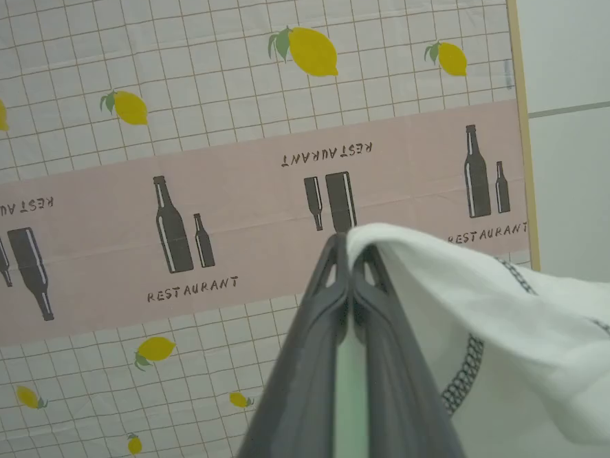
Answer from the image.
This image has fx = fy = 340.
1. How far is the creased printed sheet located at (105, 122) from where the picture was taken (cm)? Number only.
59.4
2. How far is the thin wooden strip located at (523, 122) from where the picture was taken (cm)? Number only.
59.3
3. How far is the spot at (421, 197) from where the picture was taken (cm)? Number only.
61.4
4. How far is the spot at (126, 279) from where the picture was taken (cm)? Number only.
64.0
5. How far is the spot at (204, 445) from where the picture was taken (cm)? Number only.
69.4
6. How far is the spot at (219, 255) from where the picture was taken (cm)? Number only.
63.3
